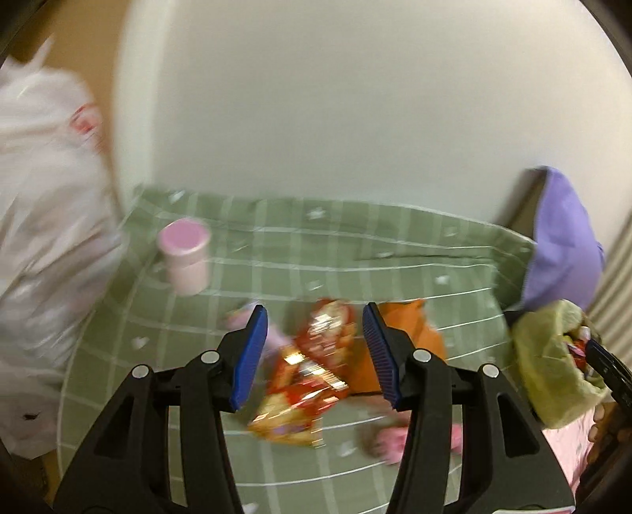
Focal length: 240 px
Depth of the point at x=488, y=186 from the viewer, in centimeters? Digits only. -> 31.1
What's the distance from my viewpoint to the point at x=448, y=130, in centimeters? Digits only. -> 24.8
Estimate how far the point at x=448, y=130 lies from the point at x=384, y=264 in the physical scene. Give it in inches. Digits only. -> 8.1
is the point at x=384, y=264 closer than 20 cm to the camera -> No.
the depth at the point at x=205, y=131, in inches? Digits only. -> 8.9
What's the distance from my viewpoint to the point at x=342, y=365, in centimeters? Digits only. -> 21.3
